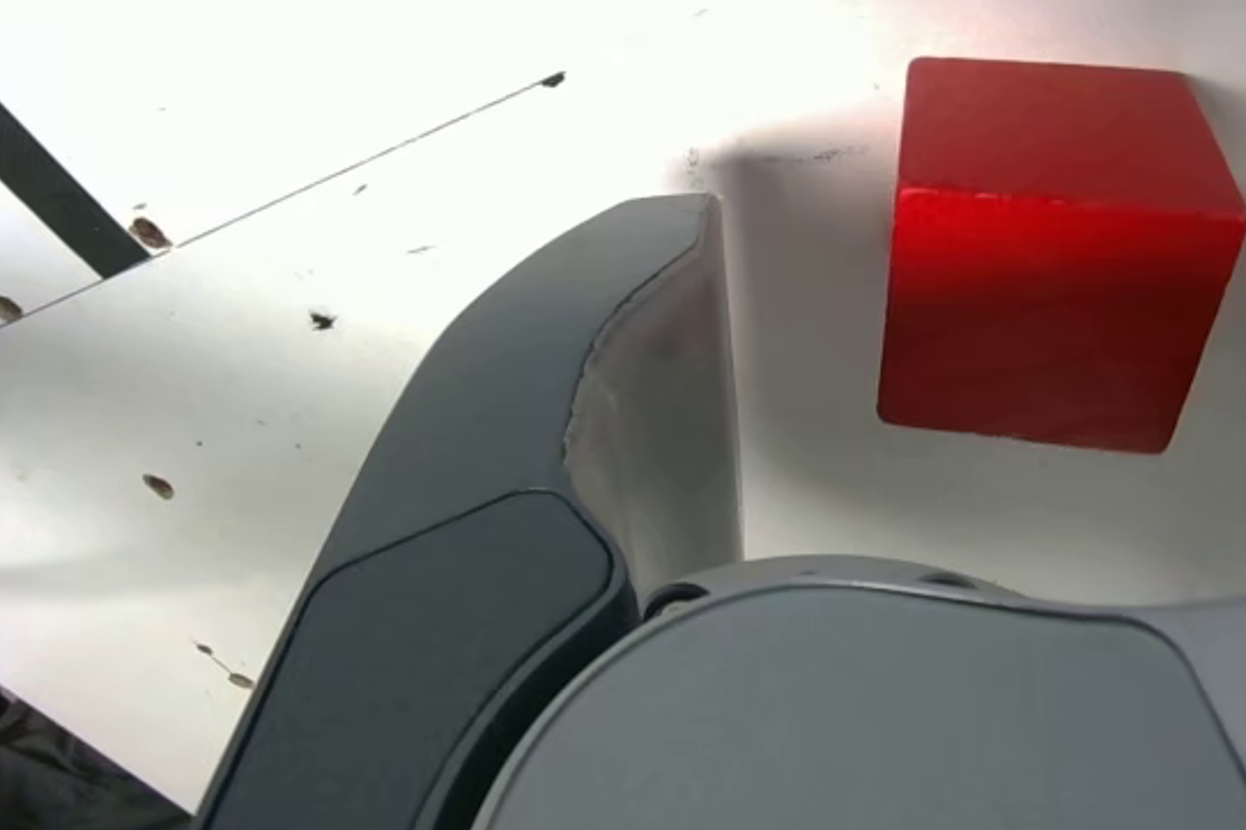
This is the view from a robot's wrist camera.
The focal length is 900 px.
| the red cube measured width | 3.8 centimeters |
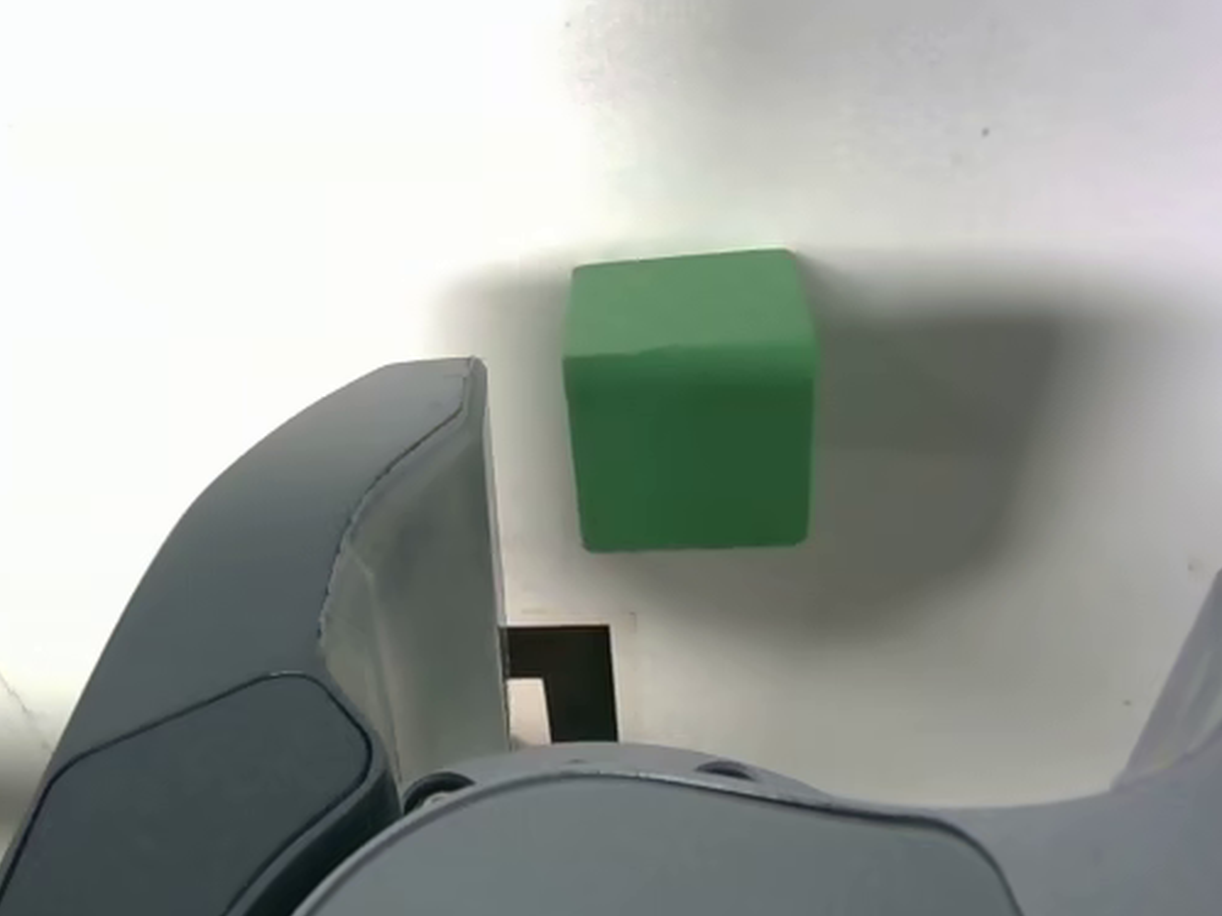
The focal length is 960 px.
| the green cube measured width | 3.8 centimeters |
